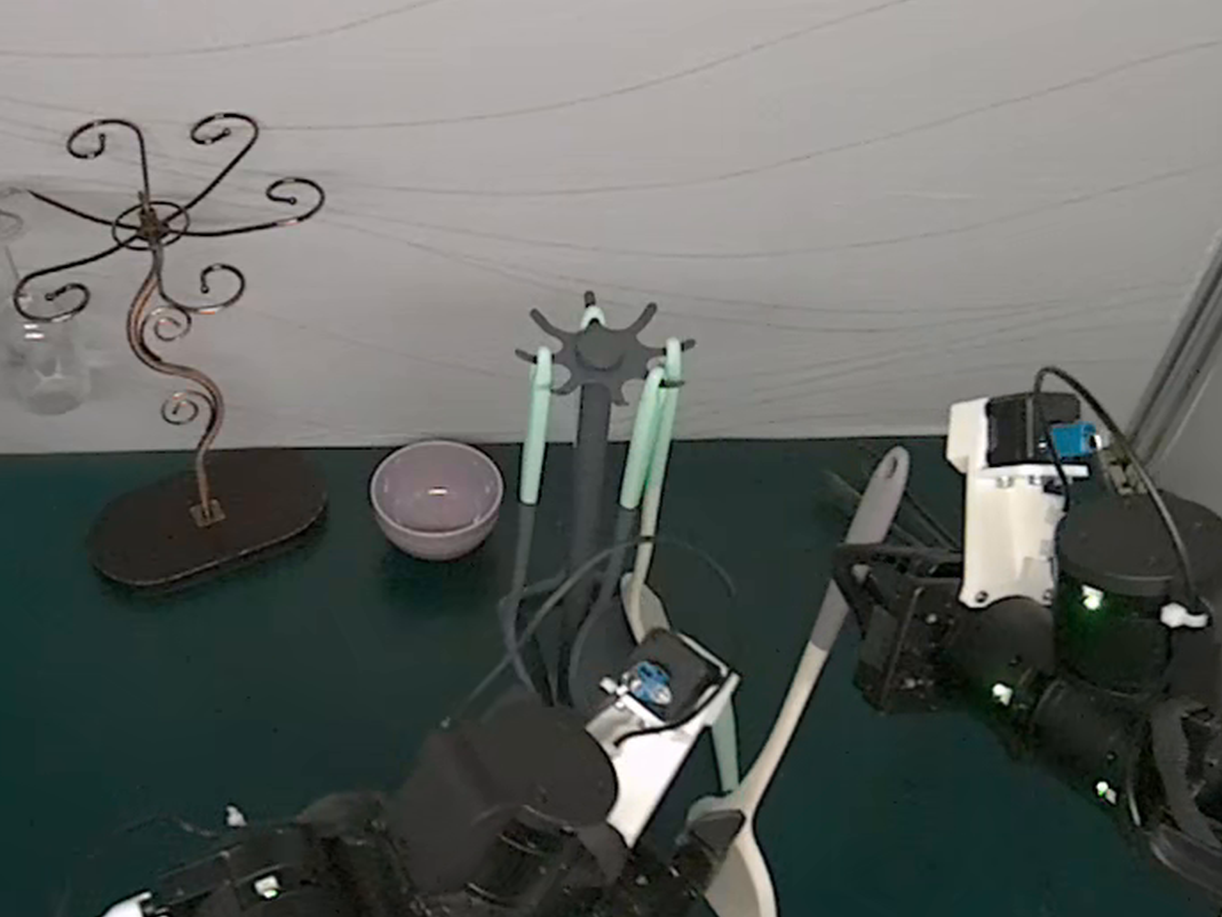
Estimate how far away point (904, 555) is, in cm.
59.4
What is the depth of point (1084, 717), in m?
0.503
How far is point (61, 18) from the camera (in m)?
0.935
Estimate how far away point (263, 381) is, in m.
1.188
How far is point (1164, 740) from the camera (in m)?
0.455
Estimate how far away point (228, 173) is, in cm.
96.5
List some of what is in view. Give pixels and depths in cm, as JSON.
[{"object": "glass on mug tree", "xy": [38, 347], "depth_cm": 101.4}, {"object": "copper spiral mug tree stand", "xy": [196, 534], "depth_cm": 114.8}]
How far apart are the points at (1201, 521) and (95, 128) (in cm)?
83.1
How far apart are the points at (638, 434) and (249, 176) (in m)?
0.403
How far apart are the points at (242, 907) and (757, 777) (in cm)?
34.7
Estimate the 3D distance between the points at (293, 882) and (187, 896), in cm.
3.8
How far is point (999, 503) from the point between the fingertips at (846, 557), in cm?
11.0
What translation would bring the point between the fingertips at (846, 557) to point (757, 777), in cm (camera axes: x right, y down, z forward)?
-3.3, 12.1, 5.6
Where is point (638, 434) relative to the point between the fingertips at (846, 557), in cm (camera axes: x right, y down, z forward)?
-9.6, -7.1, 7.9
